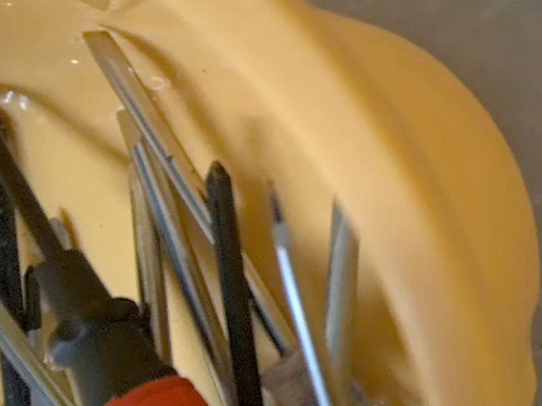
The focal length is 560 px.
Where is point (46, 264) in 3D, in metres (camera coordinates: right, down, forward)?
(-0.039, 0.011, 0.132)

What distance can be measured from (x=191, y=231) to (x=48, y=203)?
44 millimetres

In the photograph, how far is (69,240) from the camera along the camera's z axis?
15.9cm

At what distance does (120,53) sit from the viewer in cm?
13.4

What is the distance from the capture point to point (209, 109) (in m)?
0.128

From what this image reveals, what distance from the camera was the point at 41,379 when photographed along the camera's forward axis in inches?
5.83

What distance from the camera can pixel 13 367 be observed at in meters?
0.160

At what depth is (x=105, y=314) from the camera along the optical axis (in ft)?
0.418

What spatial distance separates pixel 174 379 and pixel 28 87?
0.070 m

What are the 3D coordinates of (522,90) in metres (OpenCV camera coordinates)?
(0.044, -0.019, 0.094)

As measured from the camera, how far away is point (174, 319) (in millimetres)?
140

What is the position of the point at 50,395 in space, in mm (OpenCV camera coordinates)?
(-42, 37, 145)

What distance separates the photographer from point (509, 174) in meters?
0.096

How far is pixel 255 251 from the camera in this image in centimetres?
12.8
